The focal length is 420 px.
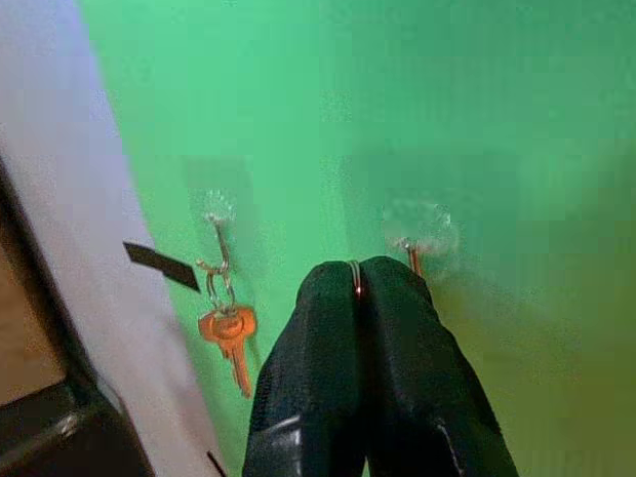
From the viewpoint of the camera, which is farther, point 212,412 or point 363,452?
point 212,412

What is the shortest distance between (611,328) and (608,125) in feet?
0.141

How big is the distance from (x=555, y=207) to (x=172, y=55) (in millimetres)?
162

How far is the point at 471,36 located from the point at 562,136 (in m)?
0.028

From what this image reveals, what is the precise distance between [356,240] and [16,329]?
2.253 feet

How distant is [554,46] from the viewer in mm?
78

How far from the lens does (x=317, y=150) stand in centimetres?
13.4

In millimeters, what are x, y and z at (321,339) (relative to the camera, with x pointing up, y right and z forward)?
(-16, 1, 67)

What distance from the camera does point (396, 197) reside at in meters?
0.117

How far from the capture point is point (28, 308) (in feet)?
2.055

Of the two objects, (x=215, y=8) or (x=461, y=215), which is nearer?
(x=461, y=215)

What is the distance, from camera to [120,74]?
22.5 centimetres

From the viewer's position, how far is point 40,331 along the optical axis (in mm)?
640

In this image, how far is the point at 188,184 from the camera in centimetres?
20.9

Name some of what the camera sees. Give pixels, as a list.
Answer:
- thin key ring (356, 277)

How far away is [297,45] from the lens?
0.124 meters

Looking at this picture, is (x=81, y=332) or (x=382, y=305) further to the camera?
(x=81, y=332)

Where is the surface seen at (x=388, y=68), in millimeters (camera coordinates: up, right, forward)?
(43, 18, 105)
